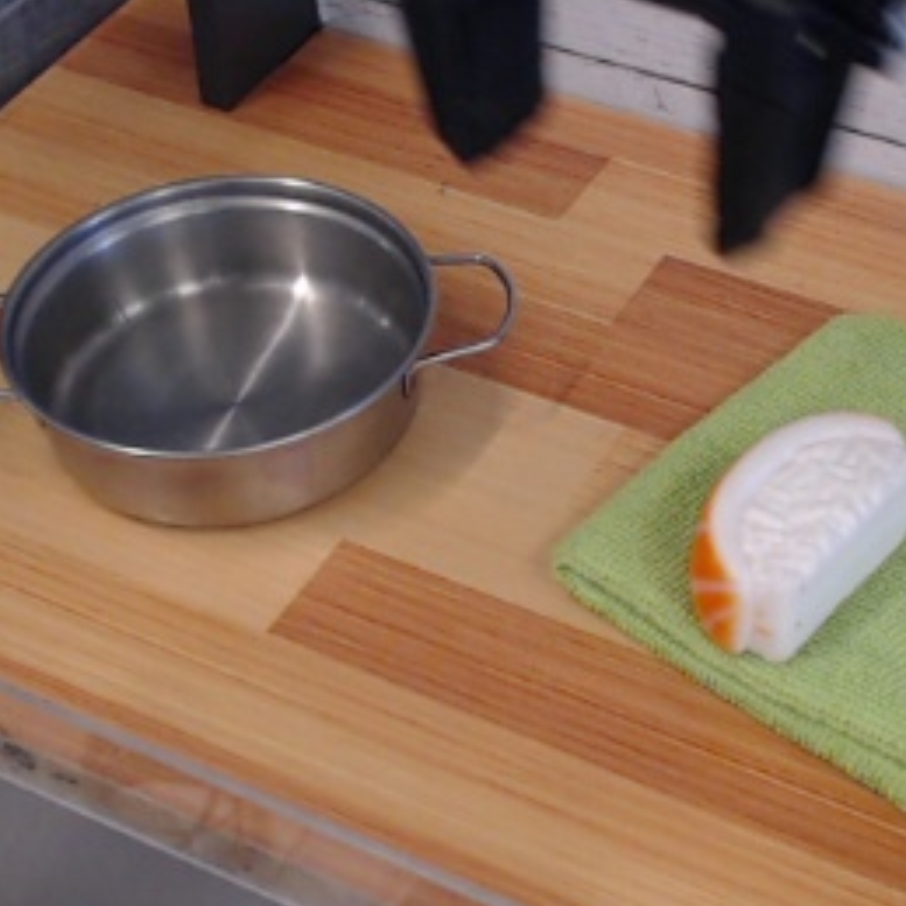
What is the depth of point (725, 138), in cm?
34.5
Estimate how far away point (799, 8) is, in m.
0.323
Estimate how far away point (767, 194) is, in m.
0.349
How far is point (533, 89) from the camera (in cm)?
39.5
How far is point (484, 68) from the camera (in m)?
0.378
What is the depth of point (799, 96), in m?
0.334
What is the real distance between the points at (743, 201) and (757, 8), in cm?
3.7
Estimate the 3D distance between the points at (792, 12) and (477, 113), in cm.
7.7
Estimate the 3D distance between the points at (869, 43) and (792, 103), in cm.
1.5
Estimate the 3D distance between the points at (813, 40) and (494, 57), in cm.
7.2
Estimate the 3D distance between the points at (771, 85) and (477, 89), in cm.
6.7
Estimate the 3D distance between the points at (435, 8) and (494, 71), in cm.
2.2
